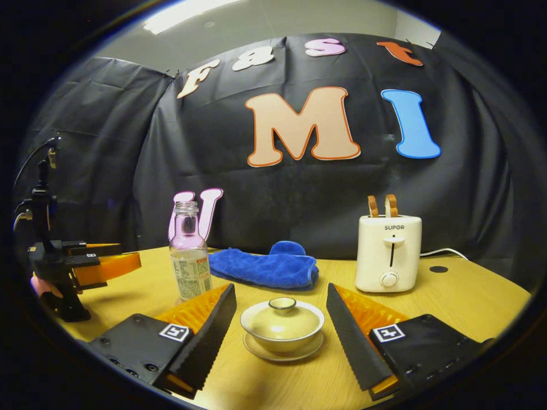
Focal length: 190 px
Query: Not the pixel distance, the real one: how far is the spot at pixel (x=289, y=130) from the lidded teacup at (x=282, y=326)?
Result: 62.3 cm
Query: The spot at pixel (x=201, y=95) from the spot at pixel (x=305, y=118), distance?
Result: 67.7 cm
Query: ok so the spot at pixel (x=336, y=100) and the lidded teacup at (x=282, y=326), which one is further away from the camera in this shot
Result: The spot at pixel (x=336, y=100)
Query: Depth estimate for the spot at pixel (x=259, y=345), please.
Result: 14.7 cm
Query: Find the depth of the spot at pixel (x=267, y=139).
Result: 61.7 cm
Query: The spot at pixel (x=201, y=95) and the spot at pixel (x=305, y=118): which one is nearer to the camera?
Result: The spot at pixel (x=305, y=118)
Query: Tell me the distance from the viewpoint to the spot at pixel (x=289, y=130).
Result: 59.1 cm
